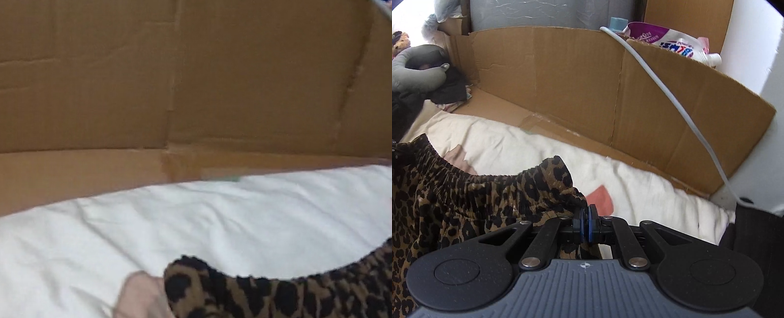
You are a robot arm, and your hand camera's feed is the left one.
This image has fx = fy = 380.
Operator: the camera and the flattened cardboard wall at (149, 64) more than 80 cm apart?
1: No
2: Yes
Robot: 1: No
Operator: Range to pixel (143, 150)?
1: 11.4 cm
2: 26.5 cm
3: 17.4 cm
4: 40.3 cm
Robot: 4: 40.3 cm
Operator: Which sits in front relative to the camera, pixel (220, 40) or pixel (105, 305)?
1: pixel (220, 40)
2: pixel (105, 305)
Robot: 2: pixel (105, 305)
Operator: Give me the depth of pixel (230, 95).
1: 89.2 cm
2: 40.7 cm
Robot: 2: 40.7 cm
